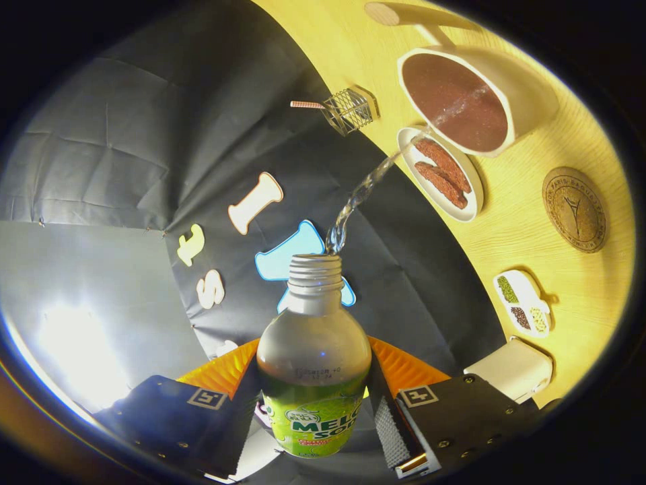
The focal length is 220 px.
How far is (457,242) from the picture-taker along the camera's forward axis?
19.60 inches

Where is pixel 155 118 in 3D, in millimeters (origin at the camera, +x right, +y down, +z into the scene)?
(-587, -521, 486)

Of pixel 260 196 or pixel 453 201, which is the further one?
pixel 260 196

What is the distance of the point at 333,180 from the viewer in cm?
68.7

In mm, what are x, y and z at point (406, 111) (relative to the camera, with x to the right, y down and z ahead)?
(131, -236, 269)

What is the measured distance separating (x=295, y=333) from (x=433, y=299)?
528mm

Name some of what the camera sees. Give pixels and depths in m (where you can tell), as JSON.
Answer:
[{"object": "clear stream", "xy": [368, 184]}, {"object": "soda bottle", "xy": [313, 364], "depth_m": 0.086}, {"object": "white cup", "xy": [463, 101]}, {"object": "round cork coaster", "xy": [575, 209]}, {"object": "wooden table", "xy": [523, 236]}]

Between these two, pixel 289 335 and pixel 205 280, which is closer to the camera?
pixel 289 335

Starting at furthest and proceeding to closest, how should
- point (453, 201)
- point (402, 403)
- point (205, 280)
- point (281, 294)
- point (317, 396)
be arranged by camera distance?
1. point (205, 280)
2. point (281, 294)
3. point (453, 201)
4. point (317, 396)
5. point (402, 403)

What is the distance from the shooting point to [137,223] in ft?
3.278

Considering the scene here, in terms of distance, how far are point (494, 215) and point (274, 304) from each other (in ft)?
2.358

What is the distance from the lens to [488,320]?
1.415 feet

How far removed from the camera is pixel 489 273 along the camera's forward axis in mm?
336

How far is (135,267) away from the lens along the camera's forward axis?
1019 mm

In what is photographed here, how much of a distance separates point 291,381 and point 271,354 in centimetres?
1.9

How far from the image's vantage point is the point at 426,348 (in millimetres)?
495

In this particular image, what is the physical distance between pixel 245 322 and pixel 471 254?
0.831 metres

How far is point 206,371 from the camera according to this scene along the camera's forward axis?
0.266 ft
